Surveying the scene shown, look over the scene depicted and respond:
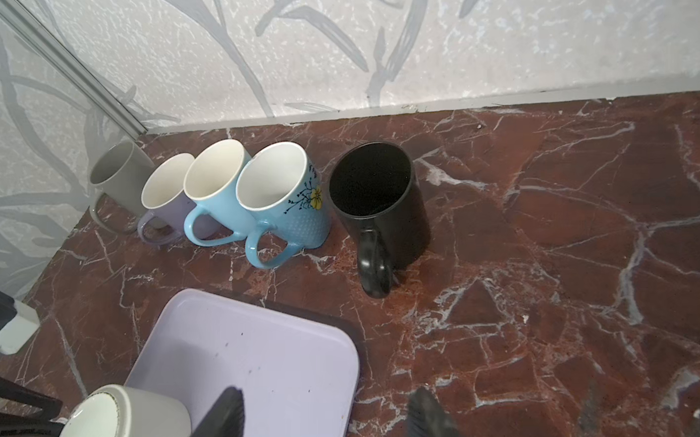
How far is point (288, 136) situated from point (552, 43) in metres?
0.356

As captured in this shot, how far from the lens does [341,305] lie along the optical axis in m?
0.352

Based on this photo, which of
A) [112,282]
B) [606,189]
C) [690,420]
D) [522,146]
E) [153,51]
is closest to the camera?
[690,420]

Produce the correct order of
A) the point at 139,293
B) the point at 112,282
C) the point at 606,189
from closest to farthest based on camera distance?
the point at 606,189
the point at 139,293
the point at 112,282

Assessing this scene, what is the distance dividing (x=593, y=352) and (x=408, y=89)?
1.165 ft

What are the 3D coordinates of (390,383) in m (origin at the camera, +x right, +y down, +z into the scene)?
(0.034, 0.134, 0.298)

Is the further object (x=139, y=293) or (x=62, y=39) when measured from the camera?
(x=62, y=39)

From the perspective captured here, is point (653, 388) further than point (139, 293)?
No

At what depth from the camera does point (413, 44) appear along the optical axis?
1.413 ft

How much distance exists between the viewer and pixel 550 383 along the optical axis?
0.266 meters

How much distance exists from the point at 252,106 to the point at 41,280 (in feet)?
1.582

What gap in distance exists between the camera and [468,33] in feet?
1.320

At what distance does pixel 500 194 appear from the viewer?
35.9 centimetres

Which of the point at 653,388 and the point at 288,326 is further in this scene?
the point at 288,326

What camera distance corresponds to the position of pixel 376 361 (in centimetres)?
31.2

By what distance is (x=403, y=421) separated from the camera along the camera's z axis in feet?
0.922

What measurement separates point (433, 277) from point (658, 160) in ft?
0.727

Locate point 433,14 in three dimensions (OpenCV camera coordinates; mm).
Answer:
(95, -223, 394)

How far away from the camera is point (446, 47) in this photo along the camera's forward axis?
42.3 cm

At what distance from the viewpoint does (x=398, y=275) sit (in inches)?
13.71

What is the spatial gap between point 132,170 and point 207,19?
0.238m

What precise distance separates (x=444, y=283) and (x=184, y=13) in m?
0.508

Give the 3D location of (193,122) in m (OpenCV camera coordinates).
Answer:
(-0.340, -0.194, 0.692)
